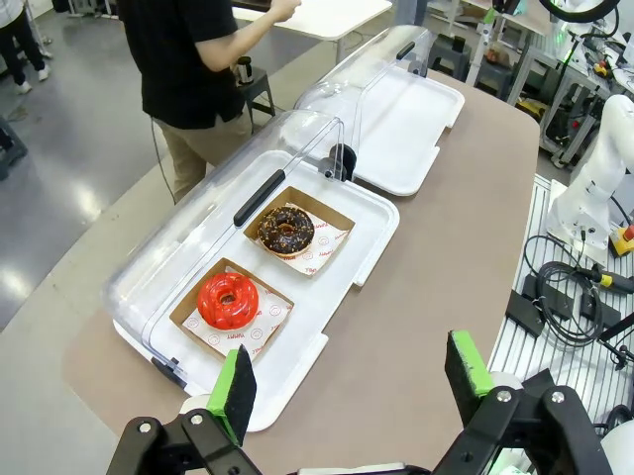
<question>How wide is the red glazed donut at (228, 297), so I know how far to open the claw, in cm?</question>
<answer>9.0 cm.</answer>
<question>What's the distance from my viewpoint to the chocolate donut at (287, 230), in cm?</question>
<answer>59.5 cm.</answer>
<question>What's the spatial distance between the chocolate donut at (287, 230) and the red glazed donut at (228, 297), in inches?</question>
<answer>6.0 in.</answer>
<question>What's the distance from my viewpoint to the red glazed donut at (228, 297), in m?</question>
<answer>0.521 m.</answer>
